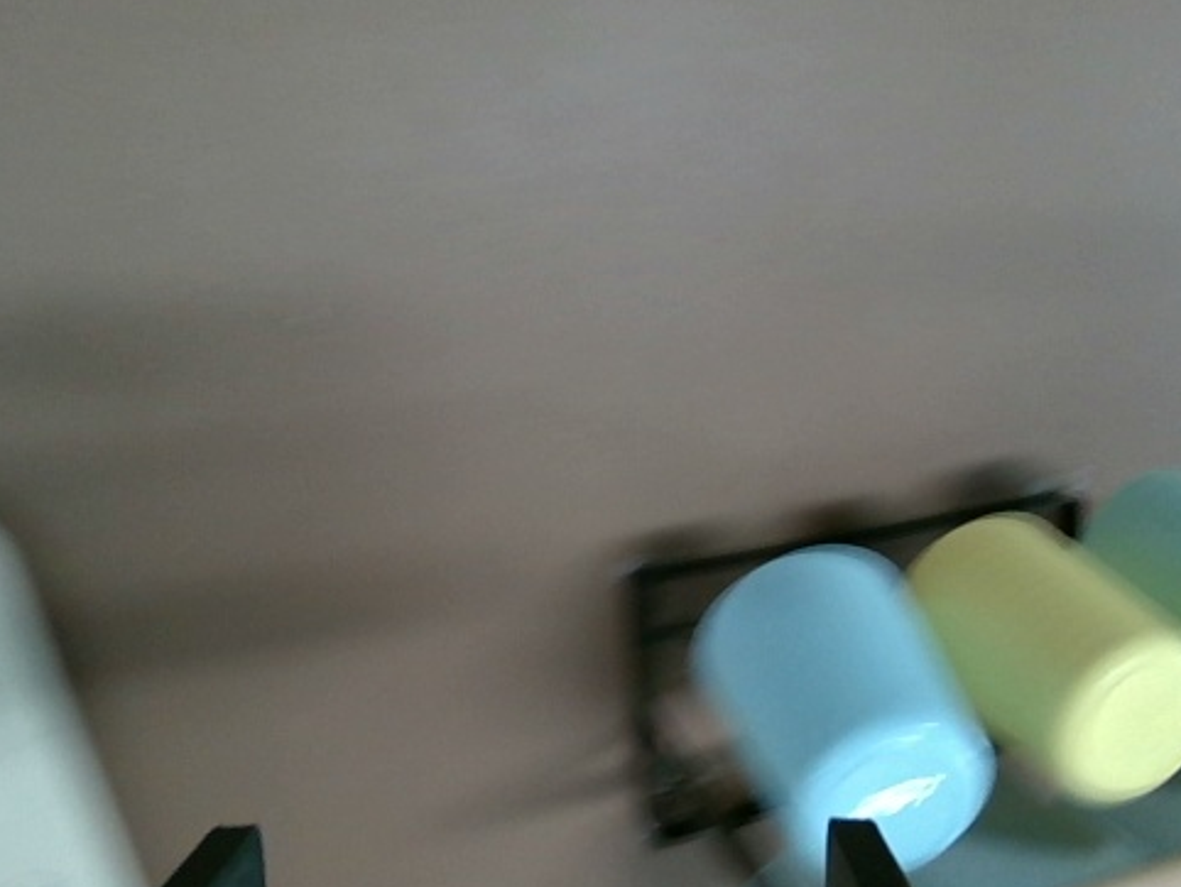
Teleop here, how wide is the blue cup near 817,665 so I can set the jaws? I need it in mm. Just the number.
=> 71
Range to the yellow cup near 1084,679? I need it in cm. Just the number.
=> 28.5
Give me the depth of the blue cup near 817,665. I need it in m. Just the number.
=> 0.288
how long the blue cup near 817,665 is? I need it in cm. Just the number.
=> 10.4
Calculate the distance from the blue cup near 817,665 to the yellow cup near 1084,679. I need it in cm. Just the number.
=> 8.0
